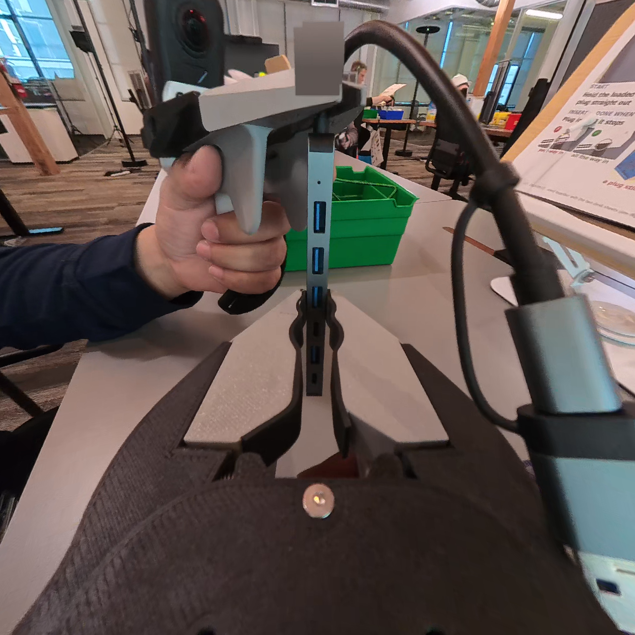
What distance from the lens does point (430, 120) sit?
2838 mm

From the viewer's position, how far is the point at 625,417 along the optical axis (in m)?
0.042

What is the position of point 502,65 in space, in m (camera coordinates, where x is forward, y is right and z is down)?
(1.645, 1.140, -1.555)

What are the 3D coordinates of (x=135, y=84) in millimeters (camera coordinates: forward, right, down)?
(2943, -2015, -2570)

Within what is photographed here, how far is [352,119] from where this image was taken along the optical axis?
0.108m

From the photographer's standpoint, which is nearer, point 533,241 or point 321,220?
point 533,241

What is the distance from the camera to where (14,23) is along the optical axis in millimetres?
4252

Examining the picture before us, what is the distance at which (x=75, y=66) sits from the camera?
15.417 feet

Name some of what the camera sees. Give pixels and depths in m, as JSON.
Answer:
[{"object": "green bin", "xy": [364, 227], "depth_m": 0.364}, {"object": "grey table", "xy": [395, 309], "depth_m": 0.333}, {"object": "USB hub", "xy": [317, 240], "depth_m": 0.115}, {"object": "grey connector block", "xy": [564, 357], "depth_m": 0.047}]

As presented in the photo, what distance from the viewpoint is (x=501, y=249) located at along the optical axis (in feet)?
1.538

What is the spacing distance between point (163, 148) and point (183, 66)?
0.081 metres

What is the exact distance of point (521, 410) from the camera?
0.053 metres

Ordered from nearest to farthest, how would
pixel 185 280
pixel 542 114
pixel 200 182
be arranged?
pixel 200 182 → pixel 185 280 → pixel 542 114

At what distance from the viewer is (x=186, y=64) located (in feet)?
0.568

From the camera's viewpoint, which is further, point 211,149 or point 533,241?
point 211,149

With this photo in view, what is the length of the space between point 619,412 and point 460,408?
0.033 m

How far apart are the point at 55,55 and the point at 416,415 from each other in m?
7.833

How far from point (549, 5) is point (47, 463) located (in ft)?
28.063
